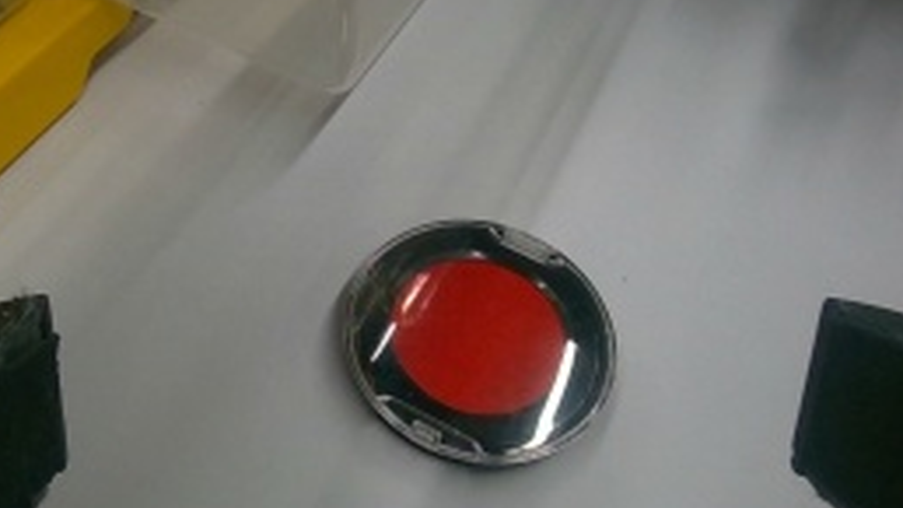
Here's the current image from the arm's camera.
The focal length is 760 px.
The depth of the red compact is 178 mm.
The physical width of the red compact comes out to 61 mm.
